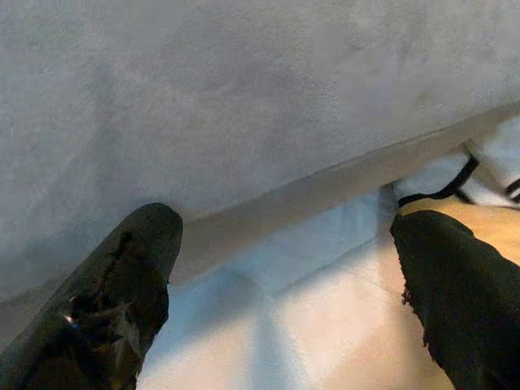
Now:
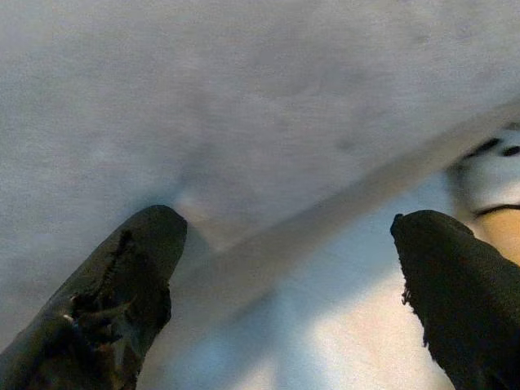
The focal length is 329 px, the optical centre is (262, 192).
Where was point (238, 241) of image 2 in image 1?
hidden
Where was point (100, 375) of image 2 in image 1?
on the gripper
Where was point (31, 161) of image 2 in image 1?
out of view
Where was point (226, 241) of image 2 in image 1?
hidden
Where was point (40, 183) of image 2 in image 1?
out of view
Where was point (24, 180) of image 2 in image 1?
out of view
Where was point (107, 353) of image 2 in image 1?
on the gripper
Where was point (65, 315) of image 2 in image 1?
on the gripper
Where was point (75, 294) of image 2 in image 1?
on the gripper
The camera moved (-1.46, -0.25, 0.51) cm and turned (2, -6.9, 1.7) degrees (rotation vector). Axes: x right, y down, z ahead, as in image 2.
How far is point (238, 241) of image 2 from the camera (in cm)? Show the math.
In image 1: hidden, so can't triangulate
Estimated depth ≈ 11.4 cm
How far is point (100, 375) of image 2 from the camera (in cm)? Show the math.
In image 1: it moves with the camera, so can't triangulate
Estimated depth ≈ 6.0 cm
